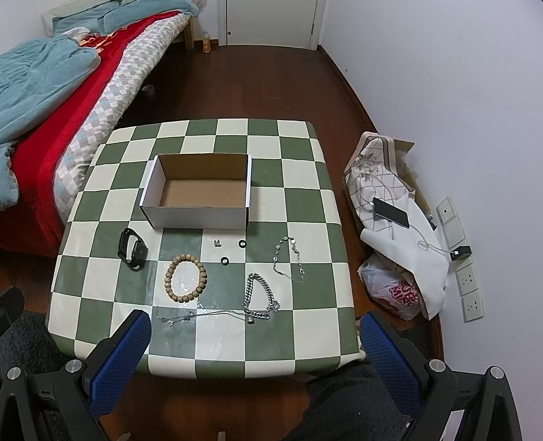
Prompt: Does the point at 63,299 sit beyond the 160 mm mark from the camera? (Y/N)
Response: Y.

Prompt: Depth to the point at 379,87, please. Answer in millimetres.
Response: ~1157 mm.

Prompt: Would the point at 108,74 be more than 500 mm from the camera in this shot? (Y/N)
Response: Y.

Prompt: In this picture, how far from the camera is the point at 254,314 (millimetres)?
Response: ~364 mm.

